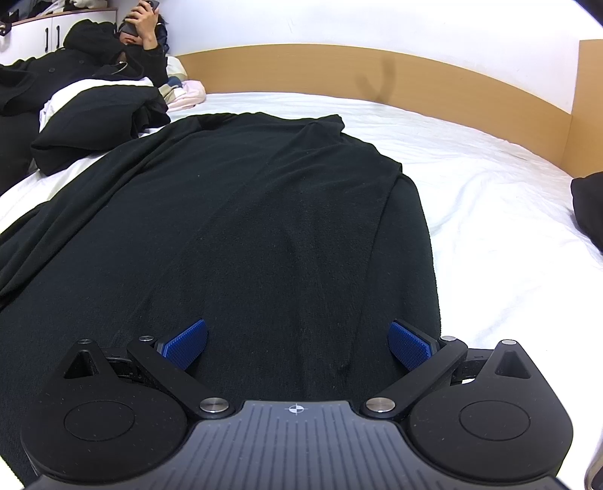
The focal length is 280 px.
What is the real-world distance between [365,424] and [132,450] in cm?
4.9

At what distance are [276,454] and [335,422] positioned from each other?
1.5 cm

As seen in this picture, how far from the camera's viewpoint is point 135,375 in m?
0.081

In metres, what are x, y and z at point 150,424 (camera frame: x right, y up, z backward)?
(-0.034, -0.035, -0.047)

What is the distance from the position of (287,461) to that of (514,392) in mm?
60

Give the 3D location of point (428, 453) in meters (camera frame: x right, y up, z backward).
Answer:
(0.023, -0.037, -0.042)

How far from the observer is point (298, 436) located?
0.050 m

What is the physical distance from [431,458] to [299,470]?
0.083 feet

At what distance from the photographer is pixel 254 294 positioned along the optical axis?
179mm

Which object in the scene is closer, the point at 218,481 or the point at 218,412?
the point at 218,481

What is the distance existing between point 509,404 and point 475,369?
0.112 ft

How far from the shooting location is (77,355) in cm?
7.0

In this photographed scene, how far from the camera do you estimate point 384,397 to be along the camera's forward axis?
0.063 m

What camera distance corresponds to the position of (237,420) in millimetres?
54

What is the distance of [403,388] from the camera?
0.068 metres

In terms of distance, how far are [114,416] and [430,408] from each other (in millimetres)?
73

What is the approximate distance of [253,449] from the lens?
4.6 centimetres

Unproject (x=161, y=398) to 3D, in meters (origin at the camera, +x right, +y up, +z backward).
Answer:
(-0.036, -0.033, -0.057)

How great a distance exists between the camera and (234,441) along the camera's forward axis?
4.7 cm
